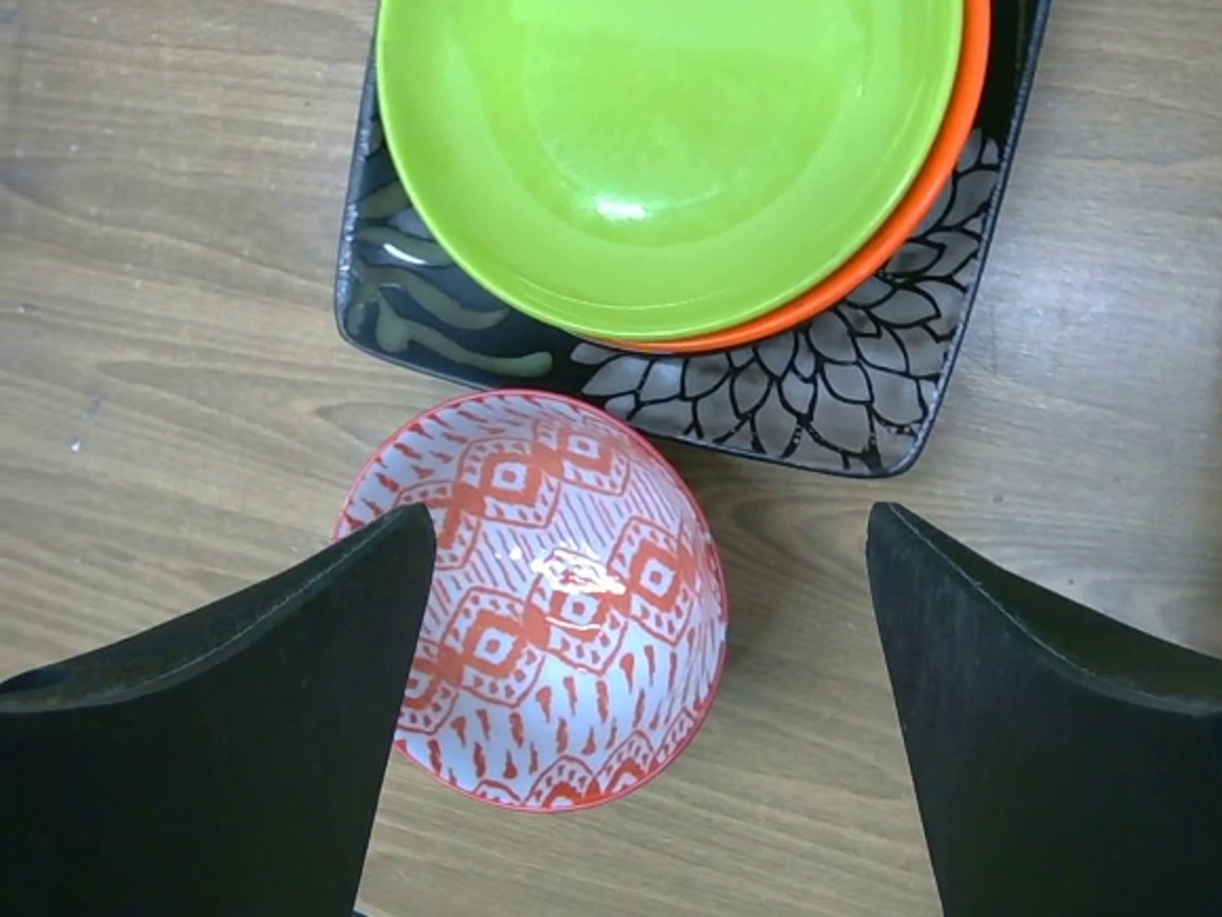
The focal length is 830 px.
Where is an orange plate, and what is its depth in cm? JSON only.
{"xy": [930, 184], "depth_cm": 19.3}
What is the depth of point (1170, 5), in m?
0.230
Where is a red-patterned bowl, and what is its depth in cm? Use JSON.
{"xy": [563, 679], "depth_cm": 26.6}
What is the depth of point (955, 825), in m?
0.101
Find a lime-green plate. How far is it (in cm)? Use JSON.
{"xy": [658, 110], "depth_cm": 21.8}
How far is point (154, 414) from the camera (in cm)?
31.5
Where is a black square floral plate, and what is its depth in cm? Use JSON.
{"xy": [835, 395], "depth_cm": 23.9}
